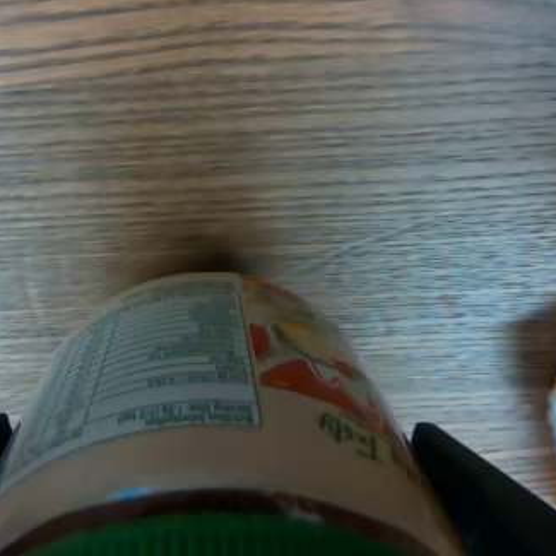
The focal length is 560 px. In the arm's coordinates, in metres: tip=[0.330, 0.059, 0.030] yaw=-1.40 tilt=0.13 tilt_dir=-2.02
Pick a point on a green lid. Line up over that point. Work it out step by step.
Green lid: pixel (183, 532)
Spot straight below the gripper: (191, 308)
Gap right in the image: about -0.006 m
Gap up in the image: about 0.024 m (measured in the arm's xy plane; from this camera angle, the point appears below the landing spot)
Image right, in the arm's axes = (cos(yaw), sin(yaw)) = (cos(-1.40), sin(-1.40)) = (0.170, -0.985)
Image up, in the arm's axes = (-sin(yaw), cos(yaw)) = (0.985, 0.170)
Move = gap right * image right + gap up * image up = -0.006 * (0.170, -0.985) + 0.024 * (0.985, 0.170) = (0.023, 0.010) m
Goal = tip + move = (0.330, 0.059) + (0.023, 0.010) = (0.353, 0.069) m
Length of the move = sqrt(0.023^2 + 0.010^2) = 0.025 m
Lined up before moving (within 0.02 m)? 0.025 >= 0.02, so no
